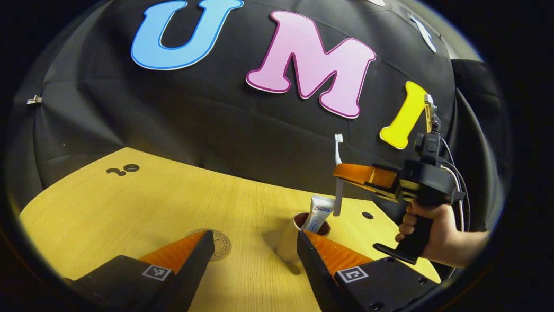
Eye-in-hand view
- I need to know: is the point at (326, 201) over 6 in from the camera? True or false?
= true
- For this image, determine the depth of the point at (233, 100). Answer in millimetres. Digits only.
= 449
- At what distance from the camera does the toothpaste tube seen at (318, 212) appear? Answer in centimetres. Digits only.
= 26.0
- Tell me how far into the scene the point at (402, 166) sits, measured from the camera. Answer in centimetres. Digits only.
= 60.3
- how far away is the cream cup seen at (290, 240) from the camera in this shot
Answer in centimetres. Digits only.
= 26.7
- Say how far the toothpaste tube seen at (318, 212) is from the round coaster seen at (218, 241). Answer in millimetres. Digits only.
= 201
